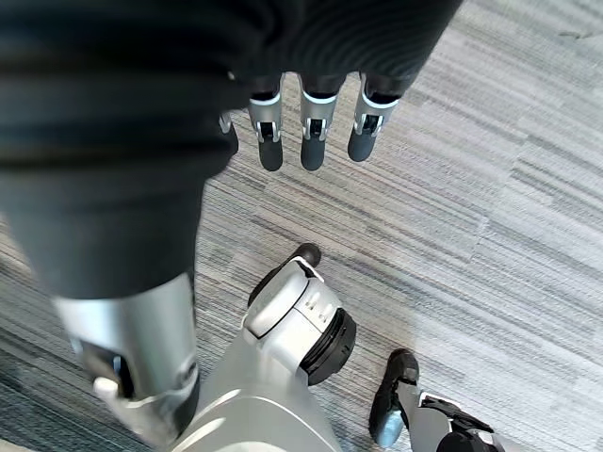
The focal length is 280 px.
What's the depth to pixel (392, 246)?

Approximately 61.4 centimetres.

What's the distance to pixel (475, 349) from the camera position?

Looks like 59.0 centimetres.

Tell me the distance from the camera to pixel (485, 302).

Roughly 60.0 centimetres from the viewpoint.

Which one is deeper in the image, pixel (400, 35) or pixel (345, 206)?

Pixel (345, 206) is more distant.

How far is pixel (392, 246) away from pixel (400, 35)?

It's about 58.6 centimetres.

